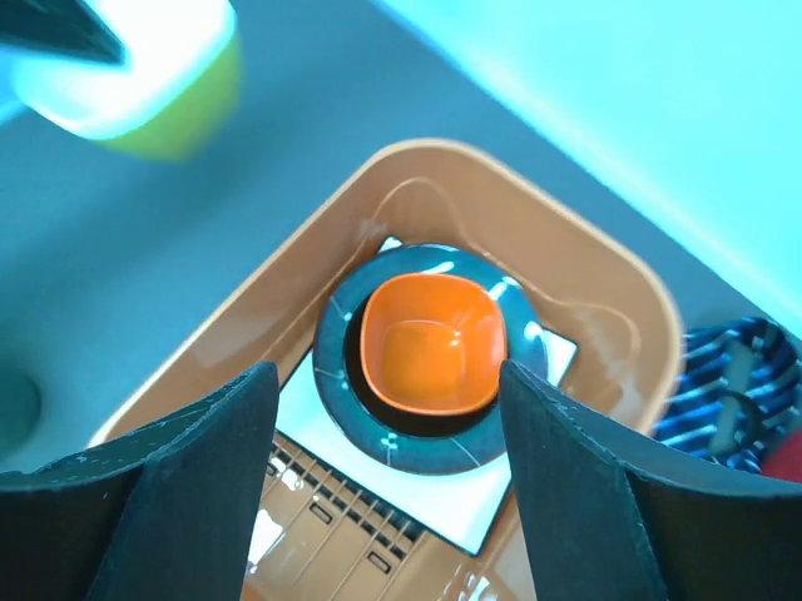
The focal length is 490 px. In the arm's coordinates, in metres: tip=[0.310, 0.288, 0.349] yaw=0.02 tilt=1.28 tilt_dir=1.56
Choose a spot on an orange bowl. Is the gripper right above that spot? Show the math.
Orange bowl: pixel (432, 337)
Where the gripper would land: (356, 463)
Offset right in the image ≈ 0.066 m
Offset up in the image ≈ 0.112 m
Image right, in the arm's axes = (cos(yaw), sin(yaw)) = (cos(0.02), sin(0.02)) = (1.000, 0.020)
Image up, in the arm's axes = (-sin(yaw), cos(yaw)) = (-0.020, 1.000)
Move = offset right * image right + offset up * image up = 0.066 * (1.000, 0.020) + 0.112 * (-0.020, 1.000) = (0.064, 0.113) m
Goal = tip + move = (0.310, 0.288) + (0.064, 0.113) = (0.374, 0.401) m
Distance to move = sqrt(0.064^2 + 0.113^2) = 0.130 m
Lined up (within 0.02 m)? 0.130 >= 0.02, so no
